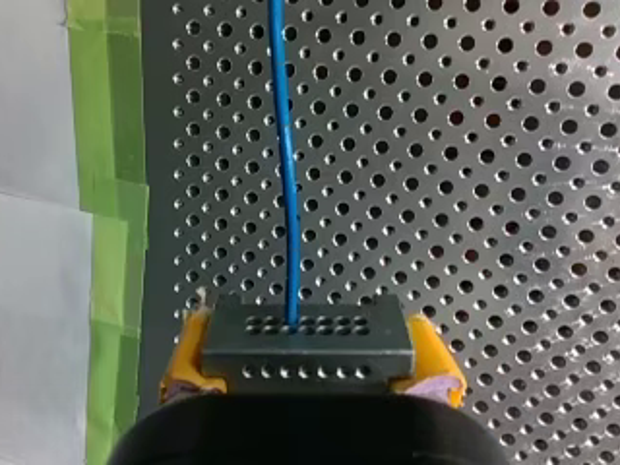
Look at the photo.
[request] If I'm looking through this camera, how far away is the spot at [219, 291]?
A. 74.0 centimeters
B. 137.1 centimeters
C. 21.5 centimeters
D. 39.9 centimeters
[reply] D
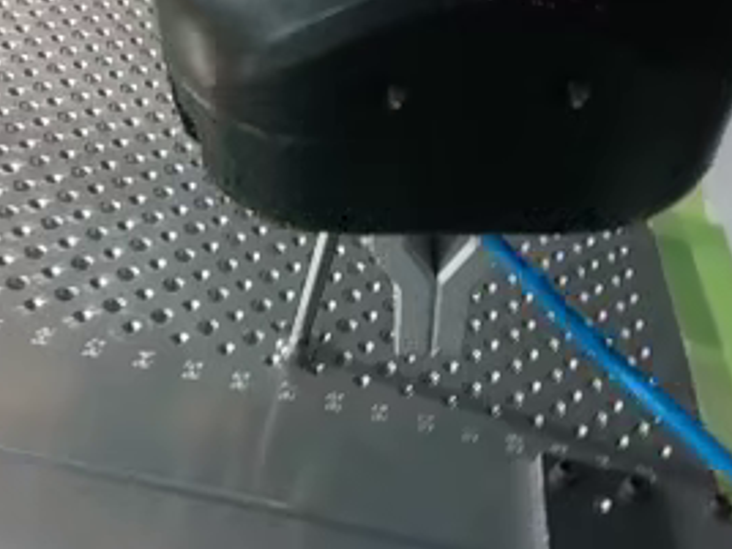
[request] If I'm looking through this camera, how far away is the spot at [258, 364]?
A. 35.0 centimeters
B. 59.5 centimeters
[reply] A
